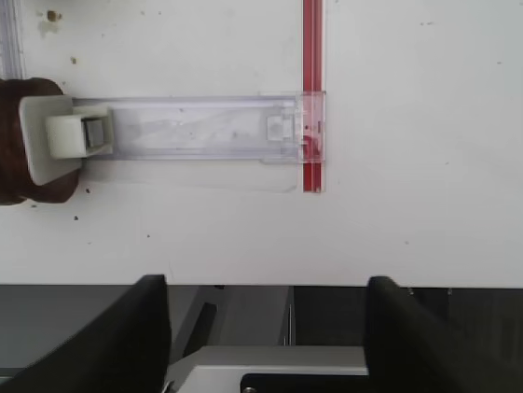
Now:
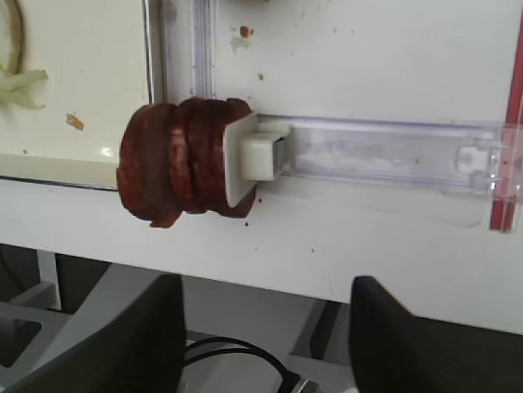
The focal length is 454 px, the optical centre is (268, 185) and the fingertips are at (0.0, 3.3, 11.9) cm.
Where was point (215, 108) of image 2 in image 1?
[17, 87]
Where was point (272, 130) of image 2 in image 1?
[88, 111]
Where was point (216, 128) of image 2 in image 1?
[14, 103]
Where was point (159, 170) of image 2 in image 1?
out of view
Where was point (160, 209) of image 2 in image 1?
out of view
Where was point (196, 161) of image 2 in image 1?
out of view
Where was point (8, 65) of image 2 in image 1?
out of view
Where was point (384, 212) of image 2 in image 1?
[211, 187]
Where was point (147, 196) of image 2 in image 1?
out of view
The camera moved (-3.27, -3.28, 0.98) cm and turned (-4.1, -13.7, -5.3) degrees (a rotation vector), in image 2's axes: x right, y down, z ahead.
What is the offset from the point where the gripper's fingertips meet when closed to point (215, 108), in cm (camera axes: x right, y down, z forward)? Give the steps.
Same point in image 1: (17, 87)
Lens distortion: small
Corrected for the turn = (17, 87) rotated by (4.1, 13.7, 5.3) degrees = (151, 47)
Parallax in x = 151 - 215 = -64 px
Pixels from centre = 151 - 268 = -117 px
Depth = (focal length * move right - pixels from centre * move ahead) / parallax = (454 * (-3.27) - (-117) * 0.98) / (-64) = (-1484.58 - (-114.66)) / (-64) = -1369.92 / (-64) = 21.4 cm
Right of the camera = (x - centre x) * depth / focal length = (215 - 268) * 21.4 / 454 = -2.5 cm
Down from the camera = (y - centre y) * depth / focal length = (108 - 185) * 21.4 / 454 = -3.6 cm
From the fingertips = (right, down, depth) - fingertips = (-2.5, -3.6, 21.4) - (0.0, 3.3, 11.9) = (-2.5, -6.9, 9.5) cm
Would the fingertips close on that exact spot? no
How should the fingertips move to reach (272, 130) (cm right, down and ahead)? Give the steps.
Same point in image 1: (88, 111)
Lens distortion: small
Corrected for the turn = (88, 111) rotated by (4.1, 13.7, 5.3) degrees = (212, 72)
Parallax in x = 212 - 272 = -60 px
Pixels from centre = 212 - 268 = -56 px
Depth = (focal length * move right - pixels from centre * move ahead) / parallax = (454 * (-3.27) - (-56) * 0.98) / (-60) = (-1484.58 - (-54.88)) / (-60) = -1429.7 / (-60) = 23.8 cm
Right of the camera = (x - centre x) * depth / focal length = (272 - 268) * 23.8 / 454 = 0.2 cm
Down from the camera = (y - centre y) * depth / focal length = (130 - 185) * 23.8 / 454 = -2.9 cm
From the fingertips = (right, down, depth) - fingertips = (0.2, -2.9, 23.8) - (0.0, 3.3, 11.9) = (0.2, -6.2, 11.9) cm
Would the fingertips close on that exact spot? no
